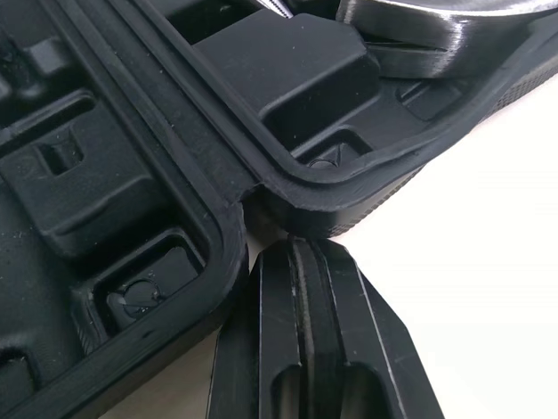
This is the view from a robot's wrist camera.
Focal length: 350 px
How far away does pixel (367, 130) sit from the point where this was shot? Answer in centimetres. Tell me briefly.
The camera is 9.8 cm from pixel (367, 130).
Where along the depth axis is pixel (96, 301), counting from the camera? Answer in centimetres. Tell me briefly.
About 8.6 cm from the camera.
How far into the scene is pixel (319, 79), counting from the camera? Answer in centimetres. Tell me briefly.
It's 9.2 cm away.
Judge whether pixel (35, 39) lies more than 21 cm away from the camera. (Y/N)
N
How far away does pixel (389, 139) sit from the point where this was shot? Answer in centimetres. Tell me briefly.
The camera is 9.5 cm from pixel (389, 139).
